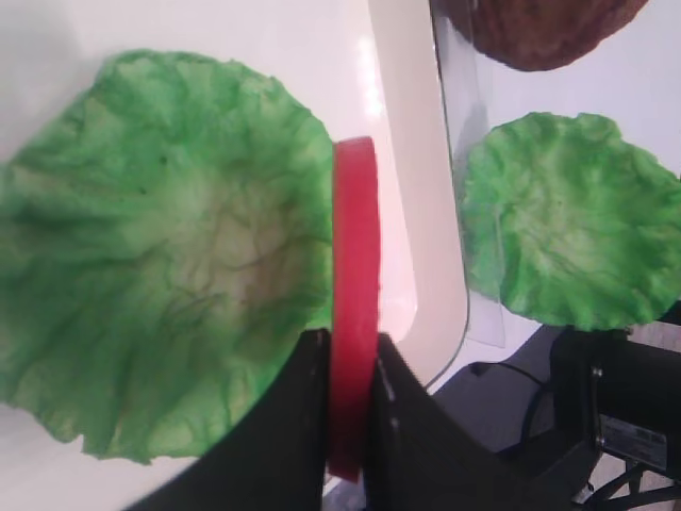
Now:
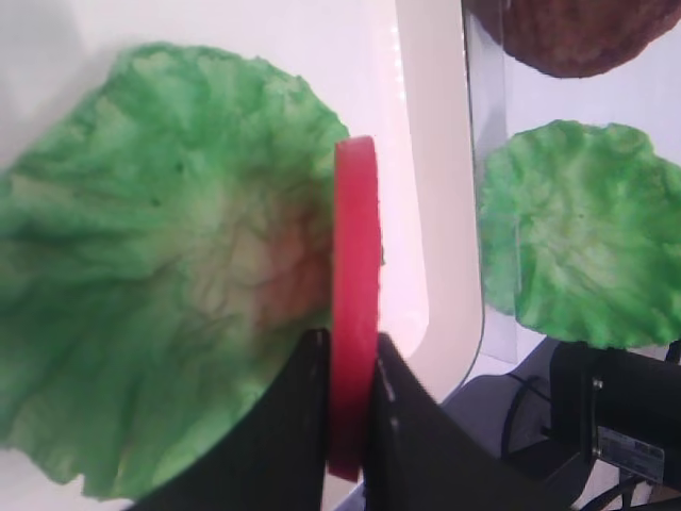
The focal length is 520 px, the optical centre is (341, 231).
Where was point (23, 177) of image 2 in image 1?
[24, 168]
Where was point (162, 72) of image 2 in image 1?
[144, 75]
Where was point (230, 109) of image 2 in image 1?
[208, 106]
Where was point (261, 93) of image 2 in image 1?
[237, 92]
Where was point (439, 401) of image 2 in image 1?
[427, 382]
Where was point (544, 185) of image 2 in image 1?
[523, 175]
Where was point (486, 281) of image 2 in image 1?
[472, 270]
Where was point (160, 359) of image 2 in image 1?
[151, 333]
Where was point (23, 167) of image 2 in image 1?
[23, 160]
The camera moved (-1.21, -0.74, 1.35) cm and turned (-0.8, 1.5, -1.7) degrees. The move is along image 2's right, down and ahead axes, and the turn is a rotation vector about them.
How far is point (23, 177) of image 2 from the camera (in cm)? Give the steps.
Match in image 1: (24, 168)
Lens distortion: small
Without the rotation = (24, 168) rotated by (0.8, -1.5, 1.7) degrees = (7, 150)
Disparity in y = 150 − 177 = -27 px
Pixels from centre = 150 − 231 = -81 px
Depth = (focal length × move down − pixels from centre × move ahead) / disparity = (520 × (-0.74) − (-81) × 1.35) / (-27) = (-384.8 − (-109.35)) / (-27) = -275.45 / (-27) = 10.2 cm
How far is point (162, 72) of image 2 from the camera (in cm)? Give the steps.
Match in image 1: (144, 75)
Lens distortion: small
Without the rotation = (144, 75) rotated by (0.8, -1.5, 1.7) degrees = (132, 59)
Disparity in x = 132 − 162 = -30 px
Pixels from centre = 132 − 341 = -209 px
Depth = (focal length × move right − pixels from centre × move ahead) / disparity = (520 × (-1.21) − (-209) × 1.35) / (-30) = (-629.2 − (-282.15)) / (-30) = -347.05 / (-30) = 11.6 cm
